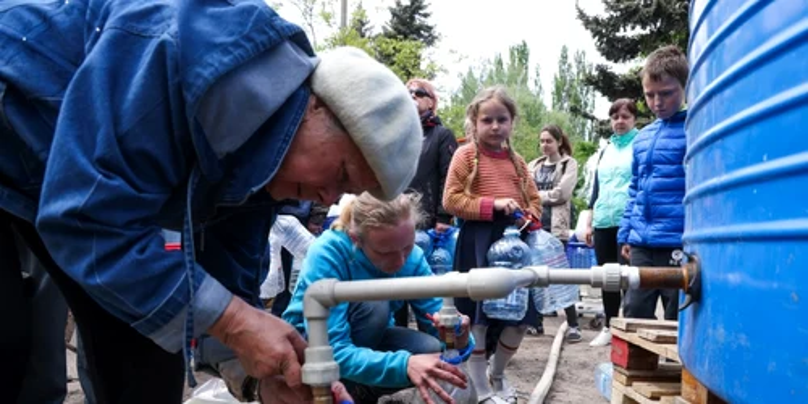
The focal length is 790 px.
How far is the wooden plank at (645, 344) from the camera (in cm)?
277.0
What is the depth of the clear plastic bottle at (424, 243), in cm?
453.1
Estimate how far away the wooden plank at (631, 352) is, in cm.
298.4
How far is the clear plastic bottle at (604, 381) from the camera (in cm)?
351.0
